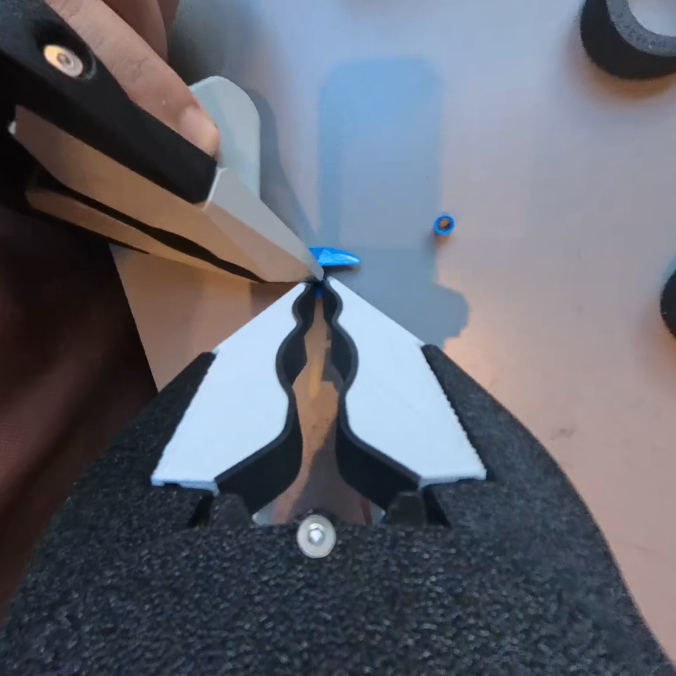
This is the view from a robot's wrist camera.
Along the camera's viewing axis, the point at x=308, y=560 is 2.0 inches out.
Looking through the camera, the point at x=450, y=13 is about 4.8 inches away.
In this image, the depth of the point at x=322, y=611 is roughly 1.8 inches.
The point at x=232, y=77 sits 5.5 inches from the camera.
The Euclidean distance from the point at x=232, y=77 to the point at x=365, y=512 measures 8.2 inches.
